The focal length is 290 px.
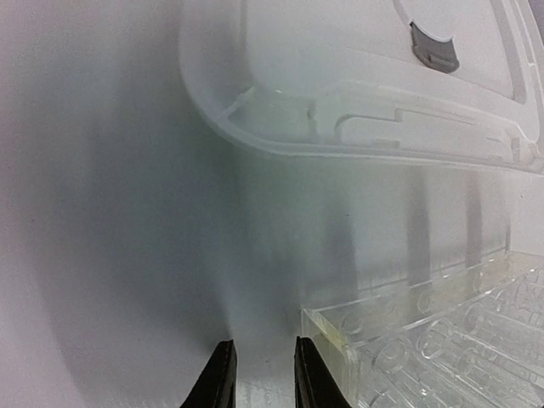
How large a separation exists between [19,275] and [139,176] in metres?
0.061

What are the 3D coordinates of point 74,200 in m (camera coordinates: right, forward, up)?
(-0.064, 0.083, 0.001)

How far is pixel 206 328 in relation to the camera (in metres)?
0.093

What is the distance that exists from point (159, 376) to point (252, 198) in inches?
2.91

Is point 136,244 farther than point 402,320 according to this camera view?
No

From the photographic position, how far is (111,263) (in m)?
0.086

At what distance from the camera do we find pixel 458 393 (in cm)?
12.2

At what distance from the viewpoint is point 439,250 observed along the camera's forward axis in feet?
0.371

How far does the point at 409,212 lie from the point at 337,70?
0.062 m

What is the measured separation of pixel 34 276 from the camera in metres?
0.080

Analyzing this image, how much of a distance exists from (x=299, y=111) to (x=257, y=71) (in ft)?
0.062

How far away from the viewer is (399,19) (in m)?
0.104

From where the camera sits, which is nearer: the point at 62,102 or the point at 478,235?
the point at 62,102

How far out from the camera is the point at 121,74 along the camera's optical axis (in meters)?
0.085

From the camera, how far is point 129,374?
8.7 cm

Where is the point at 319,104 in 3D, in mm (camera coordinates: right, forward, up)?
(18, 93, 33)

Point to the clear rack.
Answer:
(425,357)

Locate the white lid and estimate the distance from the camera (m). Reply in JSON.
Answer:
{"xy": [357, 85], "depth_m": 0.095}
